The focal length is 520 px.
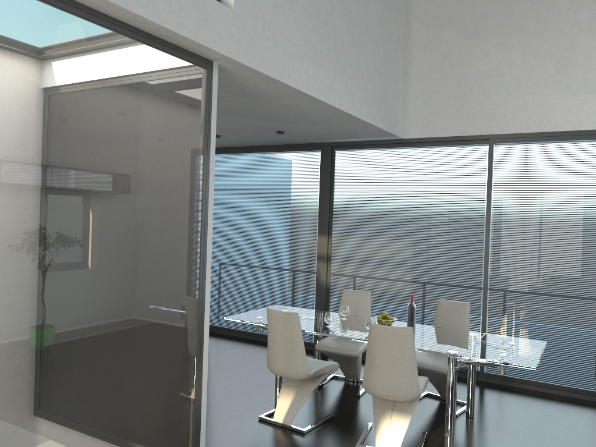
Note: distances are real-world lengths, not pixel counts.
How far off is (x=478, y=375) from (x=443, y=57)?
3598mm

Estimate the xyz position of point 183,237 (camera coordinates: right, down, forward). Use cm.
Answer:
(-70, 9, 316)

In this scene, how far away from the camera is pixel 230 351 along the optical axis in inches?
257

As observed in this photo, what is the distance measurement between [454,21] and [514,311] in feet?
10.8

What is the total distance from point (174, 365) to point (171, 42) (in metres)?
1.91

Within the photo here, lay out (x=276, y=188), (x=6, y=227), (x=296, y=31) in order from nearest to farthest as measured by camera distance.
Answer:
(x=6, y=227) < (x=296, y=31) < (x=276, y=188)

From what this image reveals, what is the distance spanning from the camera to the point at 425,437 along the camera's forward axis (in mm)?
4050

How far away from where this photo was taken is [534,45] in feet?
17.8

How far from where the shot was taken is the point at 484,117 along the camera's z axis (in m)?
5.67

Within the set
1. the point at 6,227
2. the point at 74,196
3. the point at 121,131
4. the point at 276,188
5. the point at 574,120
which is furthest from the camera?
the point at 276,188

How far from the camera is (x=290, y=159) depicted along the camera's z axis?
6.91m

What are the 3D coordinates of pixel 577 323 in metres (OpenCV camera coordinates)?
(2.82, 1.01, 5.21)

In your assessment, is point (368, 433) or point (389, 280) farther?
point (389, 280)

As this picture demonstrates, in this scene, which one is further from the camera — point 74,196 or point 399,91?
point 399,91

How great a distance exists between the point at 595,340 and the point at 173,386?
421 cm

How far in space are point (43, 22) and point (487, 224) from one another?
186 inches

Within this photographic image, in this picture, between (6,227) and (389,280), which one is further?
(389,280)

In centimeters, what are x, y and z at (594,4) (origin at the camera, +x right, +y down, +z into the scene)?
(296, -218, 516)

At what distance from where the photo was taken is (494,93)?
562 cm

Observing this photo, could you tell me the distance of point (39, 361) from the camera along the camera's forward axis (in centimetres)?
236

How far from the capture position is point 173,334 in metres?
3.11

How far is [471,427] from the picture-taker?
4.35 metres

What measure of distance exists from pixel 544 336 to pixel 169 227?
4.20m
